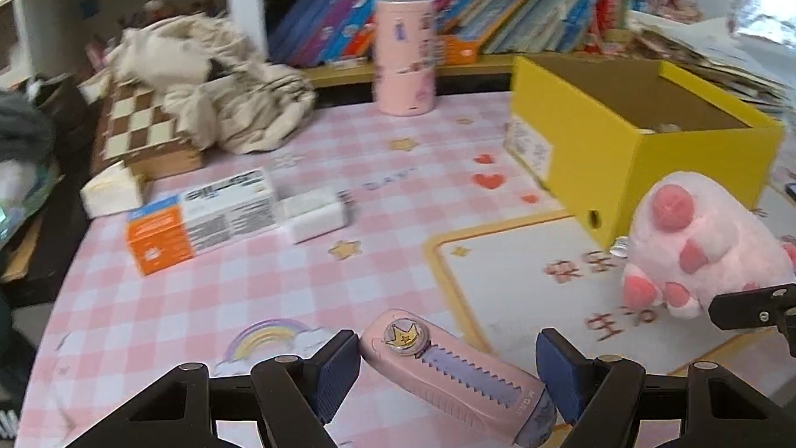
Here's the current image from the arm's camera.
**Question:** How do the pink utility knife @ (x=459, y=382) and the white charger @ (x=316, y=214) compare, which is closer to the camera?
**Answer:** The pink utility knife is closest.

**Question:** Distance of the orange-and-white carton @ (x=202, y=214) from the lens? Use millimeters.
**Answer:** 337 mm.

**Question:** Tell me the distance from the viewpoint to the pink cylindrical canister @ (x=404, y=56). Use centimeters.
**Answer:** It's 54.7 cm away.

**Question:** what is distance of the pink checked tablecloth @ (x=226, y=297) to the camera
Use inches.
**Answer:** The camera is 12.4 in from the pink checked tablecloth @ (x=226, y=297).

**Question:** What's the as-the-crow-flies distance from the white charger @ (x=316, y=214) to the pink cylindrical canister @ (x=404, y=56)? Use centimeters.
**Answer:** Looks like 28.6 cm.

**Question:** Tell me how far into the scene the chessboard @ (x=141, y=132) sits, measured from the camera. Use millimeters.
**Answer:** The chessboard @ (x=141, y=132) sits about 427 mm away.

